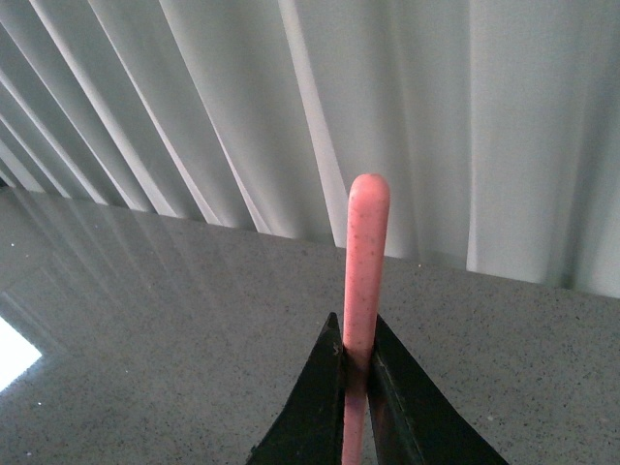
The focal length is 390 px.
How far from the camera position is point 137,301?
612 mm

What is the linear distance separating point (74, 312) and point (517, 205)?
2.205 ft

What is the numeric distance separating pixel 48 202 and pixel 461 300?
1131 mm

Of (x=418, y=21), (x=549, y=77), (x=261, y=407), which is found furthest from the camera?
(x=261, y=407)

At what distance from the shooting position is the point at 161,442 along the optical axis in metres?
0.402

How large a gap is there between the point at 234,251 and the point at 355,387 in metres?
0.571

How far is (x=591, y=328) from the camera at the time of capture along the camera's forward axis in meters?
0.373

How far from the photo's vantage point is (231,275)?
1.952 ft

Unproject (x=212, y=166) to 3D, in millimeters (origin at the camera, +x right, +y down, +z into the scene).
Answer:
(-159, -116, 626)

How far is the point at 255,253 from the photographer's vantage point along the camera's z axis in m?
0.623

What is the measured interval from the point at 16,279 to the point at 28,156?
0.406 metres

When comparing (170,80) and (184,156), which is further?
(184,156)

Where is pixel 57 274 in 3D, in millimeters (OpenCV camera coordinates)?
(-499, 73, 754)

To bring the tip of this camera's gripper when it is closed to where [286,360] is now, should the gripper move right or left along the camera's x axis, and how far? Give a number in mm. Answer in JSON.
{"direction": "left", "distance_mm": 36}

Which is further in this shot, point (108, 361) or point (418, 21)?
point (108, 361)

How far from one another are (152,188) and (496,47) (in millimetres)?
654

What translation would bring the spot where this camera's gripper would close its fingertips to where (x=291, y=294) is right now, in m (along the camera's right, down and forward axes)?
(-0.034, 0.056, 0.425)

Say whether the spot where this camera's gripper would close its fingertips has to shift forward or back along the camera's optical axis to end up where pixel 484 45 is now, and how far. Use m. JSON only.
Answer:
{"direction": "forward", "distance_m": 0.197}

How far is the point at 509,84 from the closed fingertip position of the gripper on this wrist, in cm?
29.9

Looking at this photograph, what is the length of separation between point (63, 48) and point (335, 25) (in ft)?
1.551

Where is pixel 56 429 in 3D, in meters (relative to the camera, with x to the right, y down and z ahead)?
(-0.300, 0.227, 0.451)

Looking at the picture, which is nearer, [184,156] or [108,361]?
[108,361]

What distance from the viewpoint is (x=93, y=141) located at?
0.757 metres

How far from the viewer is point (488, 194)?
0.391 meters

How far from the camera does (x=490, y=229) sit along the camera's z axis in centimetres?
42.0

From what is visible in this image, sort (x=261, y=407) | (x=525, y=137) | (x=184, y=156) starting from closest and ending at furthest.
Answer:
(x=525, y=137) → (x=261, y=407) → (x=184, y=156)

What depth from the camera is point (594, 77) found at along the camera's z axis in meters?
0.317
